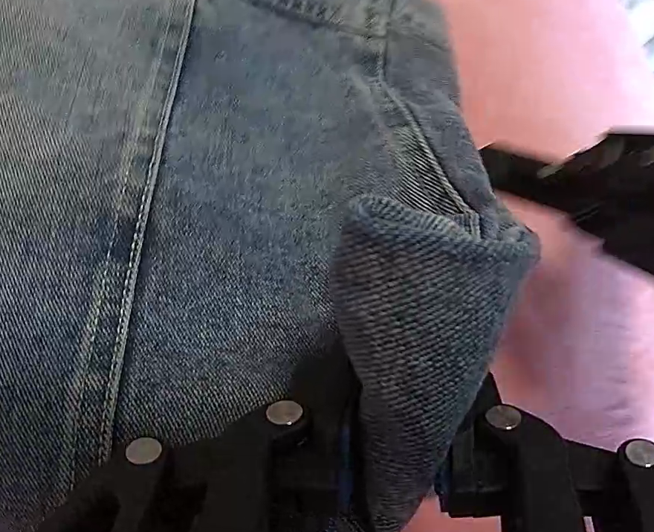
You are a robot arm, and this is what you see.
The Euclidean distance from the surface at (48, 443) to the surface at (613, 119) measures 38.1 centimetres.
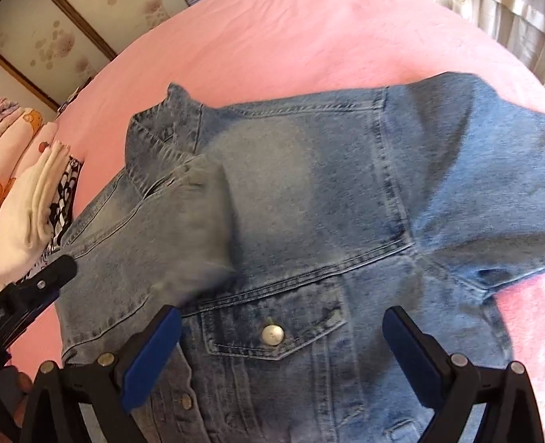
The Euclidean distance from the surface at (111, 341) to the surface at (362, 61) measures 46.6 centimetres.
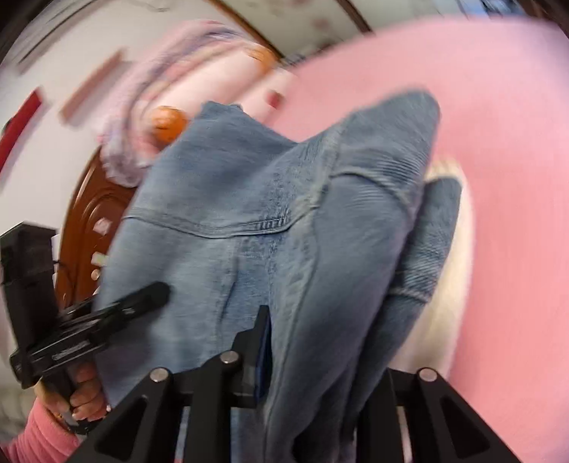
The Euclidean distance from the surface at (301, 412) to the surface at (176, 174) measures 17.5 centimetres.
